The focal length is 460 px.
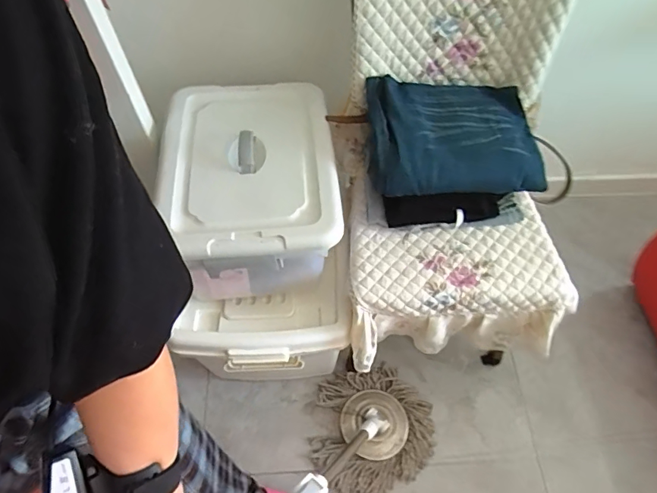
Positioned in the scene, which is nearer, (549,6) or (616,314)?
(549,6)

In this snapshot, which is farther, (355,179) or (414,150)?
(355,179)

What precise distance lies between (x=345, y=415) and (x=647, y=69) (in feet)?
3.802

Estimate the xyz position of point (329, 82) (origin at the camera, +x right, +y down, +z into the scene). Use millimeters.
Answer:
(3, -341, 966)

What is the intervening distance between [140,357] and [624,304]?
1.327m

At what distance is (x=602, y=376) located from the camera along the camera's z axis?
116.2cm

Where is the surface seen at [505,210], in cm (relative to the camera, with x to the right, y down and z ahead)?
(35.0, -7.0, 90.7)

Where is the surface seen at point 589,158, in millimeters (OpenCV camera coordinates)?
(841, -283, 1477)

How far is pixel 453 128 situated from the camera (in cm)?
85.9

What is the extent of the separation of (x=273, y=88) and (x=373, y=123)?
0.245 m

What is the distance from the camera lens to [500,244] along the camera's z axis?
89.0 centimetres

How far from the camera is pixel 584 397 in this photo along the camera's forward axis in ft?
3.778

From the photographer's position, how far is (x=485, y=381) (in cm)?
116.6

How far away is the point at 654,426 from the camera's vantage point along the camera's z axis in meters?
1.085

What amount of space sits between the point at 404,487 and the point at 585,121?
3.816ft

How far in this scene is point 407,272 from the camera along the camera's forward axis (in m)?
0.862

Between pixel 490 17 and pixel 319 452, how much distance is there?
0.980 meters

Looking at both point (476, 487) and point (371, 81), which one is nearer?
point (371, 81)

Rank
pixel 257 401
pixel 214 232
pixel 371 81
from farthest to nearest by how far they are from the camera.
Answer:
1. pixel 257 401
2. pixel 371 81
3. pixel 214 232

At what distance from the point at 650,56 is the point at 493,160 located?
667mm

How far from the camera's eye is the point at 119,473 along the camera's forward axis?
0.335 meters

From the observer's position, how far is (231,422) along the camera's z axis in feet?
3.693

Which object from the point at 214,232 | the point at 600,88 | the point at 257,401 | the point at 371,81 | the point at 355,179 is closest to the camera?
the point at 214,232
